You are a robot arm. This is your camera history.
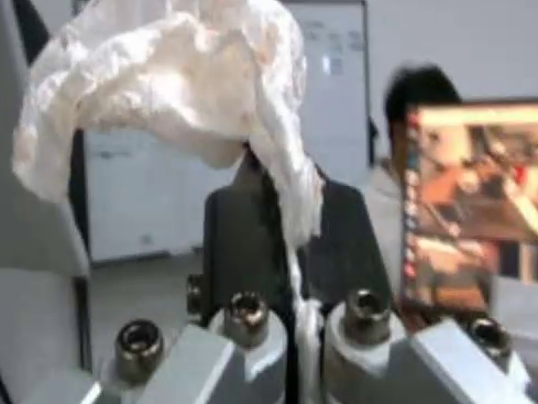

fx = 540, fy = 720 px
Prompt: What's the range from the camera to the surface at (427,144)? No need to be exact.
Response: About 1.3 m.

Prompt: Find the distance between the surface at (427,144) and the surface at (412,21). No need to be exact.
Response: About 2.3 m.

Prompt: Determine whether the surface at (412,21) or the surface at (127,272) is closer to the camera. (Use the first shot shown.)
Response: The surface at (127,272).

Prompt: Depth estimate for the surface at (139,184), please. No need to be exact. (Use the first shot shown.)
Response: About 2.7 m.

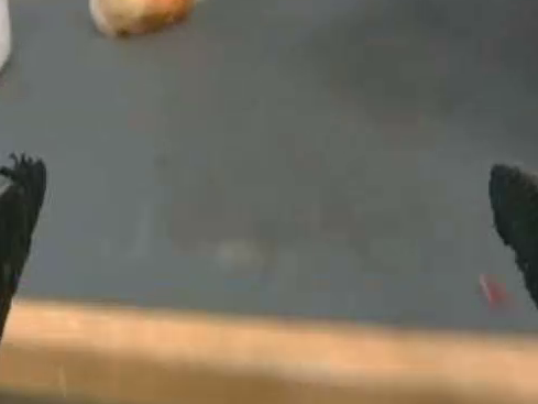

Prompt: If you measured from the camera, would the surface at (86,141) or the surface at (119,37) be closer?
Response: The surface at (86,141).

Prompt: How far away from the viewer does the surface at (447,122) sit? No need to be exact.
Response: About 0.3 m.

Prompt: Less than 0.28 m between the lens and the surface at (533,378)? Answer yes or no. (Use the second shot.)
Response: Yes.

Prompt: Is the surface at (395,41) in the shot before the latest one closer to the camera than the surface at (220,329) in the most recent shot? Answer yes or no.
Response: No.

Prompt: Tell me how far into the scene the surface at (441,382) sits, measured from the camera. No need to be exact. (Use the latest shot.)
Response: About 0.2 m.

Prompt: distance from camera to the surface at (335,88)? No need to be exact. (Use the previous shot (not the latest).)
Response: About 3.1 m.

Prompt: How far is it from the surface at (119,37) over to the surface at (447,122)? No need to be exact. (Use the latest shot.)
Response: About 0.3 m.

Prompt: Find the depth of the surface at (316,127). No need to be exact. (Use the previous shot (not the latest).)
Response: About 3.1 m.

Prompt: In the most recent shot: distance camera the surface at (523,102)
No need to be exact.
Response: About 0.3 m.

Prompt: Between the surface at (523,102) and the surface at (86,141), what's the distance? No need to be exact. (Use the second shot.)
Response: About 0.3 m.

